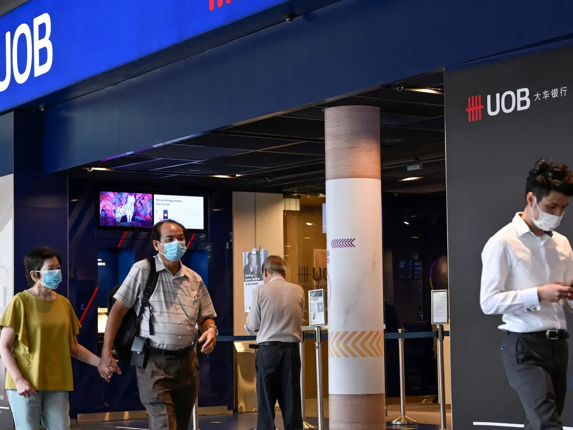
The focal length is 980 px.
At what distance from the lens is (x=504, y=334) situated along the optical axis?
5.81m

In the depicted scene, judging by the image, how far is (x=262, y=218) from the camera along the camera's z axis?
13.1 metres

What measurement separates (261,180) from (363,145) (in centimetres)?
480

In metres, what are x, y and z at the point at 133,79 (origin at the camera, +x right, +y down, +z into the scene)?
(-1.52, -1.35, 9.78)

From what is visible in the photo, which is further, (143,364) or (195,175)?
(195,175)

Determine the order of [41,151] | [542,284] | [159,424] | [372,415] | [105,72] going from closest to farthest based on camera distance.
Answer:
[542,284]
[159,424]
[372,415]
[105,72]
[41,151]

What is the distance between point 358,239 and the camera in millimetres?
7809

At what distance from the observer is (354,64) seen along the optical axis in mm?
7230

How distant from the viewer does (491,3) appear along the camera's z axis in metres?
6.18

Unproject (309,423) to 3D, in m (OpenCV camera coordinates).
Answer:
(0.25, 2.33, 11.03)

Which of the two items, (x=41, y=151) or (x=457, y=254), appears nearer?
(x=457, y=254)

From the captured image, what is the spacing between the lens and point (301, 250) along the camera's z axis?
13267 millimetres

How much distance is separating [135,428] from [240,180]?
11.2 ft

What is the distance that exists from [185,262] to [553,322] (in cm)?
857

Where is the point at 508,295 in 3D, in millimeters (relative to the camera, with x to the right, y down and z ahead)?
(1061, 384, 4702)

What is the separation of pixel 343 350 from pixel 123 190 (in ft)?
17.8

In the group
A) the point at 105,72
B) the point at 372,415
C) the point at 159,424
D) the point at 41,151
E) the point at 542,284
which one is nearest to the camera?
the point at 542,284

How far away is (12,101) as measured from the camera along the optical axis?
11.0 metres

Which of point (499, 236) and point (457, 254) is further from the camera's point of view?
point (457, 254)

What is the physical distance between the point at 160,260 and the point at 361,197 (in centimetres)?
224

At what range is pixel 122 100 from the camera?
9.95m

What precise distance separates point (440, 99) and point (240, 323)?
573cm

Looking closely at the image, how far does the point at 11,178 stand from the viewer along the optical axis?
1116 centimetres
